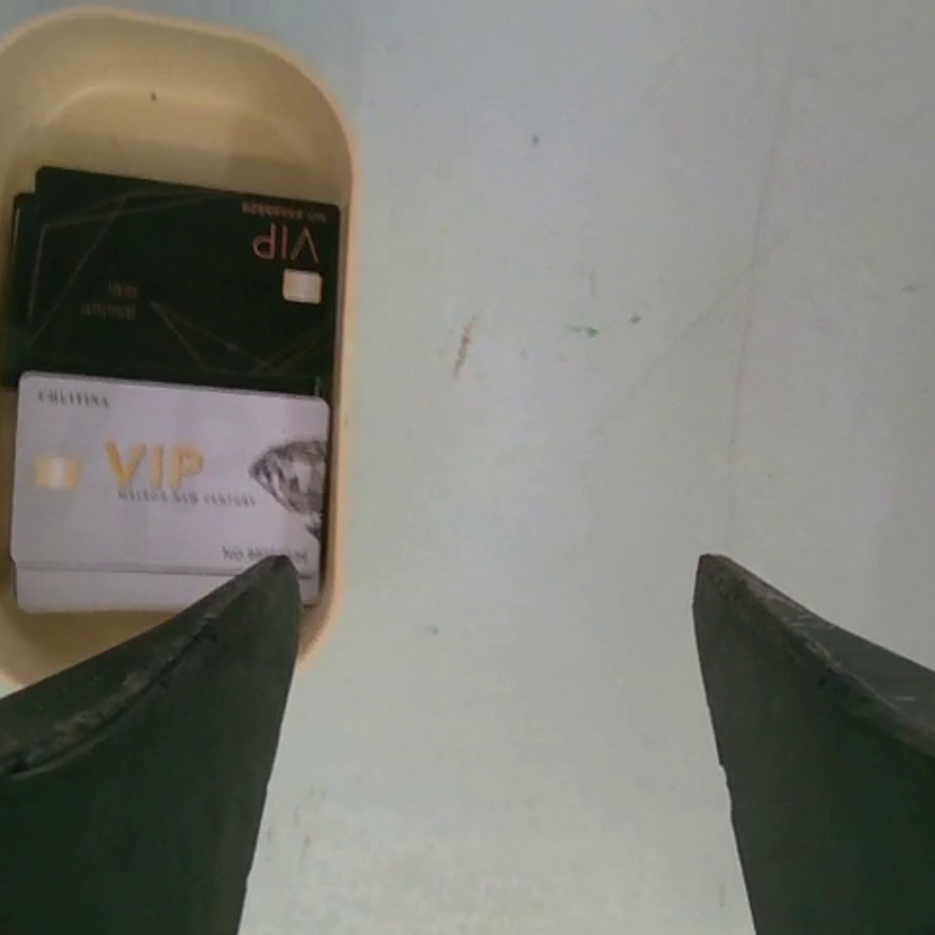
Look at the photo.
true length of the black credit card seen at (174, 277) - 3.6 inches
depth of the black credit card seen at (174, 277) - 9.6 inches
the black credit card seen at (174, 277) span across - 2.2 inches
